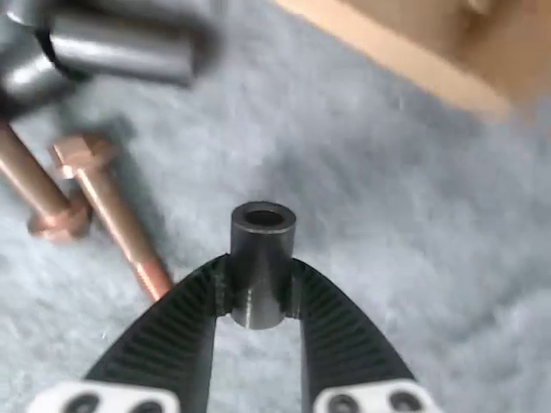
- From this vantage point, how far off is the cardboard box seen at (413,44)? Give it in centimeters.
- From the lens, the cardboard box seen at (413,44) is about 8.3 centimeters away.
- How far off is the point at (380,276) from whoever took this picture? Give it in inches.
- In this image, the depth of the point at (380,276) is roughly 5.9 inches.
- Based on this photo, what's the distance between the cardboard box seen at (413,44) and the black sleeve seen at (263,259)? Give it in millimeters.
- The actual distance between the cardboard box seen at (413,44) and the black sleeve seen at (263,259) is close to 65 millimeters.
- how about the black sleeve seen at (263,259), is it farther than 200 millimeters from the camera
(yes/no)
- no
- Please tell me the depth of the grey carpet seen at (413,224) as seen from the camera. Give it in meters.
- In camera coordinates, the grey carpet seen at (413,224) has a depth of 0.140 meters.
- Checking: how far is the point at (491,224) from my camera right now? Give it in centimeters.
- The camera is separated from the point at (491,224) by 14.0 centimeters.
